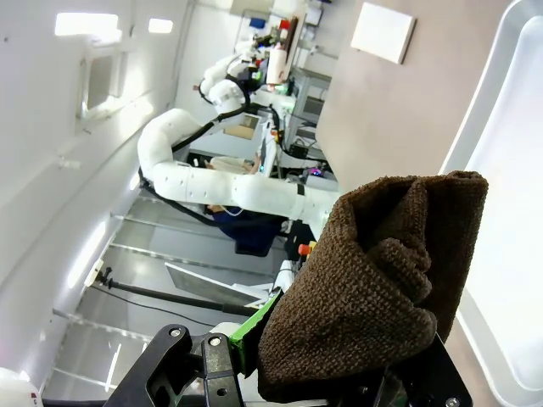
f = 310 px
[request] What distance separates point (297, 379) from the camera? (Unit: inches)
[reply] 3.3 inches
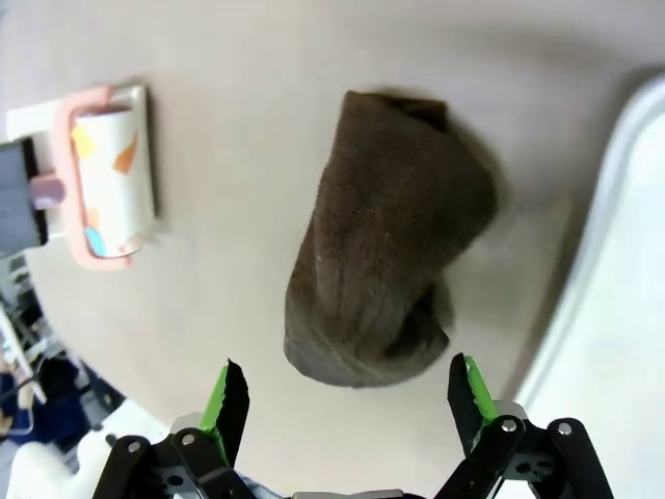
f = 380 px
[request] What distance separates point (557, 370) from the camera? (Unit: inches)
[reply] 6.9 inches
